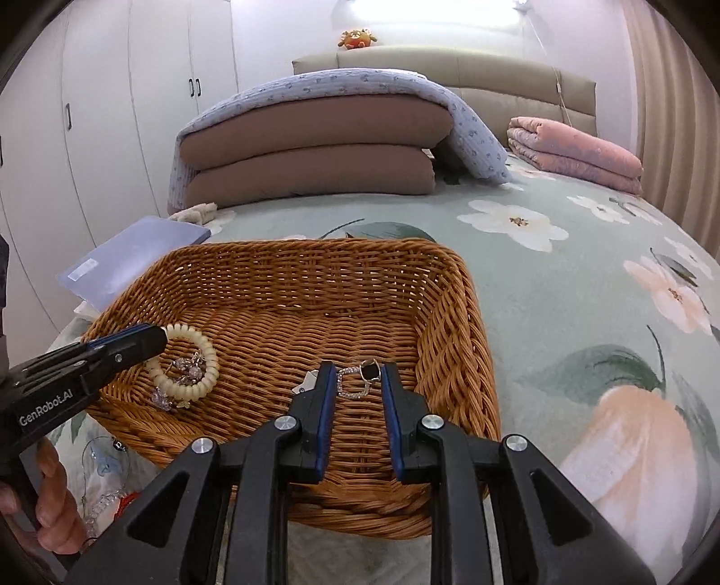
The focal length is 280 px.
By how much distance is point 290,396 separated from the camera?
0.537 feet

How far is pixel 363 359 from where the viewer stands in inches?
7.29

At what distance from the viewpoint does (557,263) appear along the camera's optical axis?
0.286 metres

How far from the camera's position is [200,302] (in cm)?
25.3

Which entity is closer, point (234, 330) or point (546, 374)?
point (546, 374)

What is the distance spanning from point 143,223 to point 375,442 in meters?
0.559

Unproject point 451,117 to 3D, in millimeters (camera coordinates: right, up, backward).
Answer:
(185, 366, -444)

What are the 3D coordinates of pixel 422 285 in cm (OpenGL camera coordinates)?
(4.7, 1.0, -20.2)

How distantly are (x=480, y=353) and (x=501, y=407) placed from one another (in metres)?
0.071

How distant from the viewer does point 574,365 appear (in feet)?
0.547

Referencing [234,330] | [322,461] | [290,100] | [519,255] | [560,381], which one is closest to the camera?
[322,461]

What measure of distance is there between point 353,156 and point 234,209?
0.964 feet

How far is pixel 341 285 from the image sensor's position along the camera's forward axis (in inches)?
8.70

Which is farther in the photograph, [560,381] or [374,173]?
[374,173]

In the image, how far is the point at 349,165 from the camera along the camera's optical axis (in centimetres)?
50.7

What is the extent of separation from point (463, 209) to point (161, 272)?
45.8cm

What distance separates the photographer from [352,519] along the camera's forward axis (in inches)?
2.66

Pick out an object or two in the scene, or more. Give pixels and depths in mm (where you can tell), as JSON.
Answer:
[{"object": "brown wicker basket", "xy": [455, 324]}, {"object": "lavender book", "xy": [131, 266], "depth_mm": 316}, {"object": "black pendant", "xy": [371, 371]}, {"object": "cream beaded bracelet", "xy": [184, 365]}]
